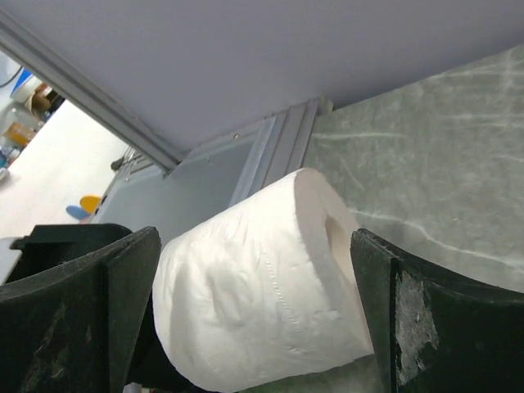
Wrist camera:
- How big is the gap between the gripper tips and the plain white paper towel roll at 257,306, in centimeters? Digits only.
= 3.4
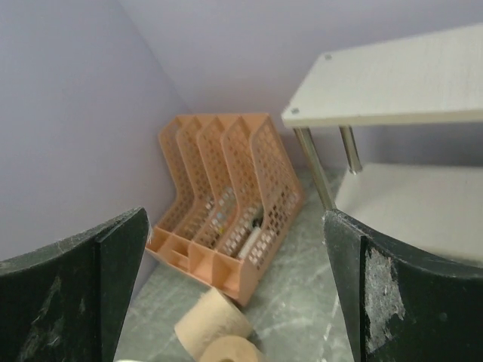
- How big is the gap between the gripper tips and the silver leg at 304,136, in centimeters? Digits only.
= 34.2
